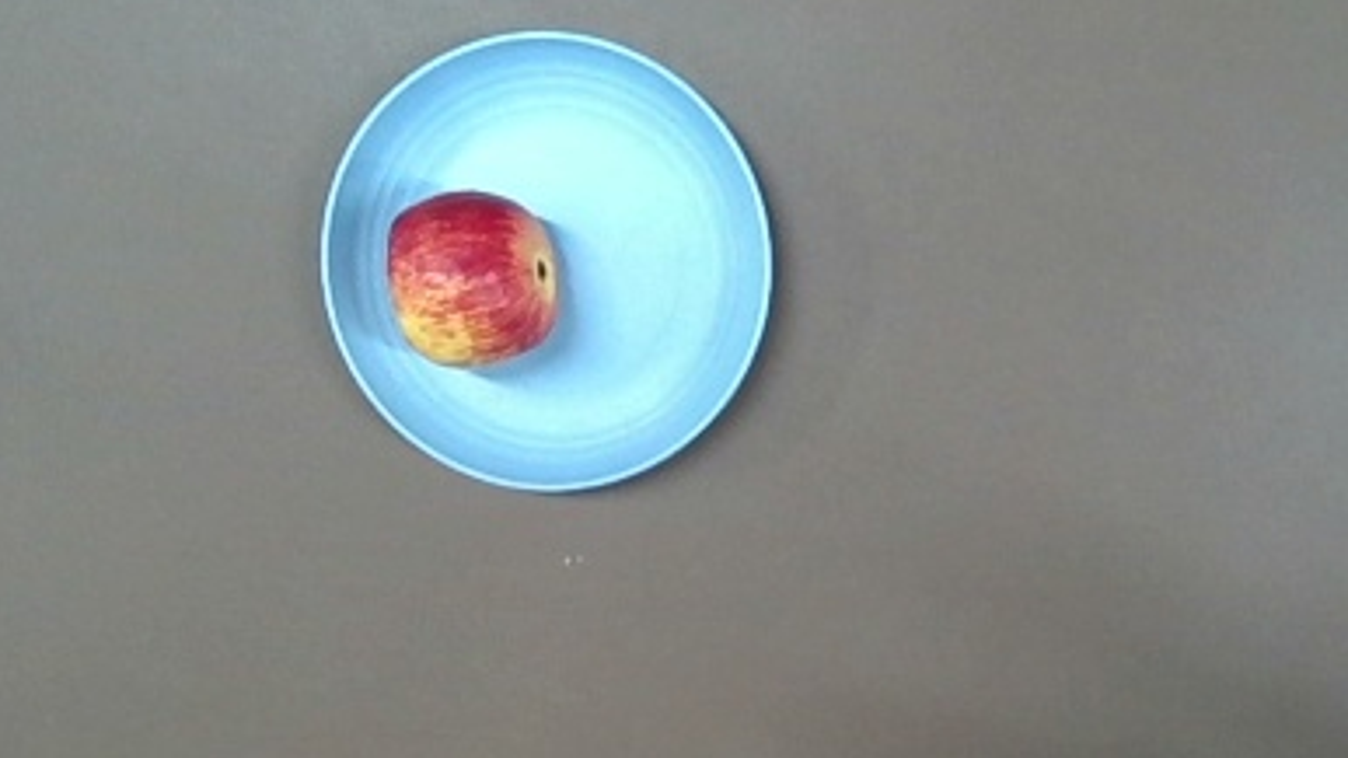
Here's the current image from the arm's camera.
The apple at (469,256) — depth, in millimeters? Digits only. 544
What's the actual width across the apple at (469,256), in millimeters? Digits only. 68
